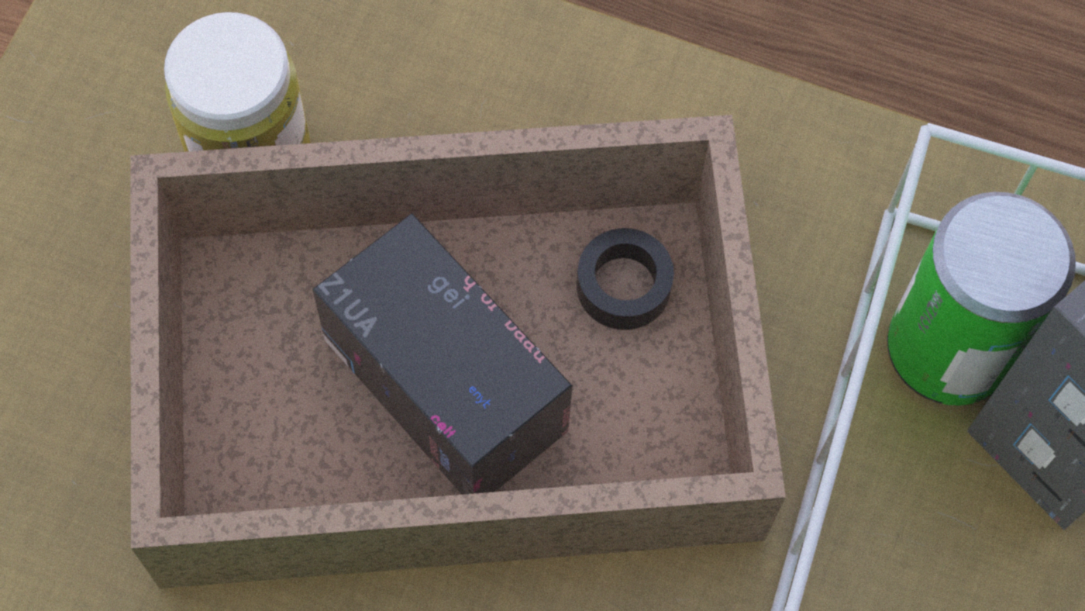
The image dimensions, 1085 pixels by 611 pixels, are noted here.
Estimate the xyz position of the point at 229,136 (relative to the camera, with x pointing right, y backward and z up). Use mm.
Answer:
(-155, -930, 84)

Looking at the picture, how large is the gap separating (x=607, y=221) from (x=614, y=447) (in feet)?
0.414

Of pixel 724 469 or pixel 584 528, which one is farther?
pixel 724 469

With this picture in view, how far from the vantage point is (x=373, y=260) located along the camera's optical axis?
2.988 ft

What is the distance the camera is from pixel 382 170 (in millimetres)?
937

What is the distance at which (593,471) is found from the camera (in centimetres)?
94.4

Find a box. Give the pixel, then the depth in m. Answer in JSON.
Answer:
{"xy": [443, 358], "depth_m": 0.892}

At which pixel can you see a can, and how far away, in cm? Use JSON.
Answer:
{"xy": [979, 297], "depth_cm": 85.4}

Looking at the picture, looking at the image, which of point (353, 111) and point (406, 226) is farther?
point (353, 111)

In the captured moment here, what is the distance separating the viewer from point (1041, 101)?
5.874ft

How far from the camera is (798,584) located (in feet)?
2.700

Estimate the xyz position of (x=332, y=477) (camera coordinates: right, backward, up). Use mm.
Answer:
(-105, -940, -86)

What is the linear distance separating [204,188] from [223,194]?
0.011 m

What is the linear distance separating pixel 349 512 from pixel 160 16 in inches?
13.35

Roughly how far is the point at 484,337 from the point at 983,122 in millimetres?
1008

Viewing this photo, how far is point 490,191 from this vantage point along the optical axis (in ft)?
3.180

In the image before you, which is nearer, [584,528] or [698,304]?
[584,528]

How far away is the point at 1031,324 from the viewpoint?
0.862 m

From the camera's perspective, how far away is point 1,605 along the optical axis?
0.916m
